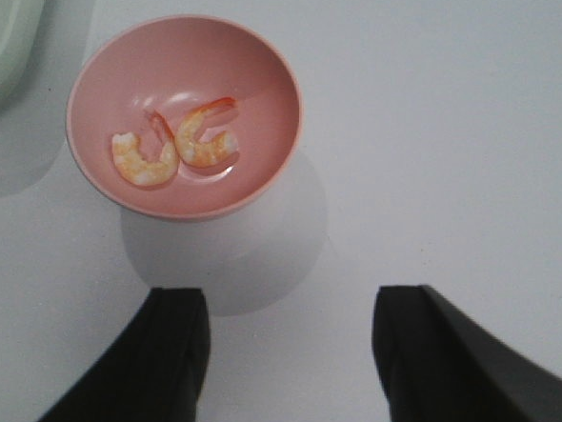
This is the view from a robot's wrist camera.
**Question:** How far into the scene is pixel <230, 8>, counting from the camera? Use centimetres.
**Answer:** The depth is 36.7 centimetres.

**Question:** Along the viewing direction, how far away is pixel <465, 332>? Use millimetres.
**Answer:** Estimated at 89 millimetres.

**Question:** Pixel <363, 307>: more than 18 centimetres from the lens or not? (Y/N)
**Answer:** Y

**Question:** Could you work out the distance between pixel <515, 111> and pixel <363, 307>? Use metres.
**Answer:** I'd say 0.191 metres.

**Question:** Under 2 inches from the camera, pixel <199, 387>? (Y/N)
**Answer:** N

